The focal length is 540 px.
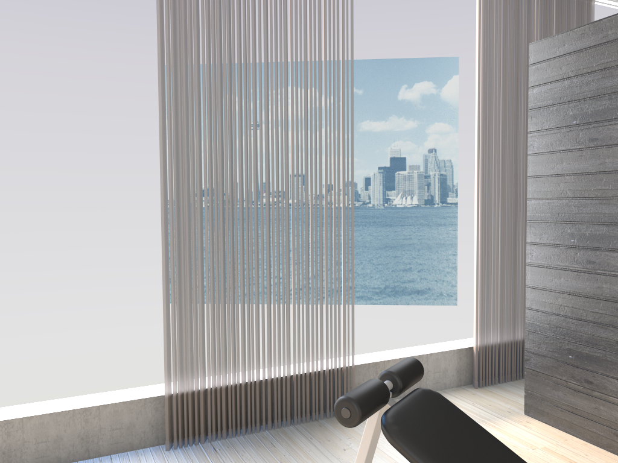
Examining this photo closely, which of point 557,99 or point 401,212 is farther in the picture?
point 401,212

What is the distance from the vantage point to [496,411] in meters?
3.19

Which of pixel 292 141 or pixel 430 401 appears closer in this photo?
pixel 430 401

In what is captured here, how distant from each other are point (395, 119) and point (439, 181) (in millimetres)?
4521

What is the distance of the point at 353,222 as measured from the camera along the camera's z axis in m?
3.12

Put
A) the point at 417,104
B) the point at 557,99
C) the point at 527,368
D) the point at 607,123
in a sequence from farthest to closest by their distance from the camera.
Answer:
the point at 417,104
the point at 527,368
the point at 557,99
the point at 607,123

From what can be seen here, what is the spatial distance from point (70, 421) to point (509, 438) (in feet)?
7.30

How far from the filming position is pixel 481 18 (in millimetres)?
3507

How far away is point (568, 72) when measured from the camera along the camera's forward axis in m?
2.80

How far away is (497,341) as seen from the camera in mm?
3642

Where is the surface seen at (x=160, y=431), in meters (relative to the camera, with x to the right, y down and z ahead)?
(-0.77, 1.03, 2.77)

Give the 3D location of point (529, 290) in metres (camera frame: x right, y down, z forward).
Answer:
(1.27, 0.34, 3.08)

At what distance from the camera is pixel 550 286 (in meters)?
2.95

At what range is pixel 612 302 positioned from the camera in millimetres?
2618

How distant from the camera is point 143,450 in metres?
2.71

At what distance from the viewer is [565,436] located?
2837 millimetres

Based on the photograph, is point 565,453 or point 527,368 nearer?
point 565,453

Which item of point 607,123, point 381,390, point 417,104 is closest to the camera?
point 381,390

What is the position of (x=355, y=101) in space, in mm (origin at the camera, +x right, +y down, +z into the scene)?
(2751, -7751, 31895)

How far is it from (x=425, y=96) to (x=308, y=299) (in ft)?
100

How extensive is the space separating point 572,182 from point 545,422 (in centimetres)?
134

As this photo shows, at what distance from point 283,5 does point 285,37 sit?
166 mm

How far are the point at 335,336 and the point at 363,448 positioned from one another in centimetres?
153
